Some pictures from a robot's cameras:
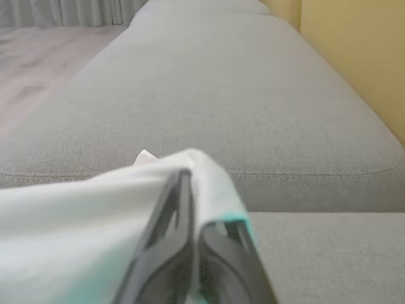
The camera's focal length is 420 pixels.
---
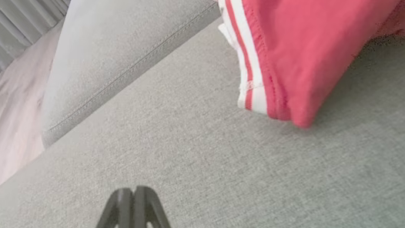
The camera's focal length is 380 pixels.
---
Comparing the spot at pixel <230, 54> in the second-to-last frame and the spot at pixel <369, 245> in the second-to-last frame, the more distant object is the spot at pixel <230, 54> in the second-to-last frame.
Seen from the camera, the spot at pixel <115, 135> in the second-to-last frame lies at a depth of 534 millimeters.
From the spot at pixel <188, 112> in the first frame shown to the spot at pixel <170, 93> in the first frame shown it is 80 millimeters.
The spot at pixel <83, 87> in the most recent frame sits 620 millimeters from the camera.
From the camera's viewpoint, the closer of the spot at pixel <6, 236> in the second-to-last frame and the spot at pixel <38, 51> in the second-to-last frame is the spot at pixel <6, 236> in the second-to-last frame.
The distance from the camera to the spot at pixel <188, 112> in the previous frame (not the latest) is 571 millimeters.
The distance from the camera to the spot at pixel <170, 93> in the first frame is 637 millimeters.
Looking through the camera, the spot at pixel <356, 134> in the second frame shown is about 203 millimeters away.
